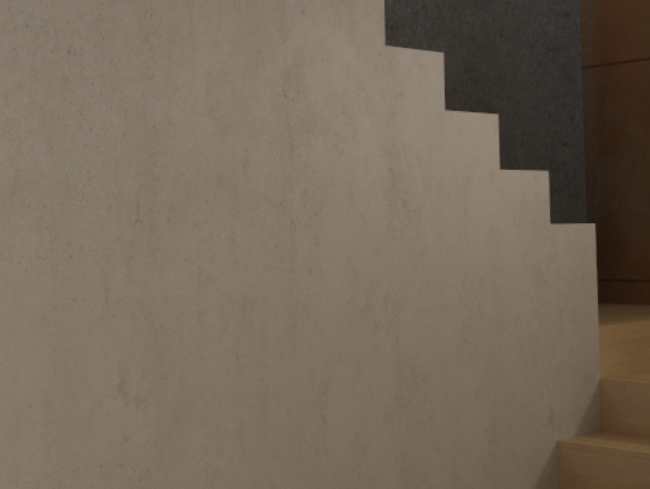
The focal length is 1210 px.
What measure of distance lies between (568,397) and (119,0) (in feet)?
6.79

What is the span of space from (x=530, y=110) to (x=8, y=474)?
10.2ft

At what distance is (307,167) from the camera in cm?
338

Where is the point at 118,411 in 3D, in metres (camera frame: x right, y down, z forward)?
(-0.49, 0.40, 3.00)

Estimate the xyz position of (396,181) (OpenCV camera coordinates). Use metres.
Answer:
(0.21, -0.19, 3.60)

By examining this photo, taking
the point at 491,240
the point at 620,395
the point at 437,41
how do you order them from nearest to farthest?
the point at 491,240 < the point at 620,395 < the point at 437,41

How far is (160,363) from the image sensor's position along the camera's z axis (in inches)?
121

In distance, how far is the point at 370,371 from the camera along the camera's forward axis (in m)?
3.53

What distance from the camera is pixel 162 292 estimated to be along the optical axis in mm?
3076

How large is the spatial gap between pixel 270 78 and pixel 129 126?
1.52 feet

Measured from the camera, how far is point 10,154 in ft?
9.22

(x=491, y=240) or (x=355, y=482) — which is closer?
(x=355, y=482)

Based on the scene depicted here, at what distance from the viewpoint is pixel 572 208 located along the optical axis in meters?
5.42

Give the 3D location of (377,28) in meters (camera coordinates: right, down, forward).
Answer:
(0.15, -0.64, 3.55)

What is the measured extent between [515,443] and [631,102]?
1987mm

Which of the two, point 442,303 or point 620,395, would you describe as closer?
point 442,303

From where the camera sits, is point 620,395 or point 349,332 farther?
point 620,395

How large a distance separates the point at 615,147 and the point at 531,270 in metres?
1.57

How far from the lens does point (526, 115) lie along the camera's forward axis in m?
5.21

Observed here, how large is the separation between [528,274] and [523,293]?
7cm

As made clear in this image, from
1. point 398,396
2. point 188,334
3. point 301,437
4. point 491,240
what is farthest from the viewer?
point 491,240

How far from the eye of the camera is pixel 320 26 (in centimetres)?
341

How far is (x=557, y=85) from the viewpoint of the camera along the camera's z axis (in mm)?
5357
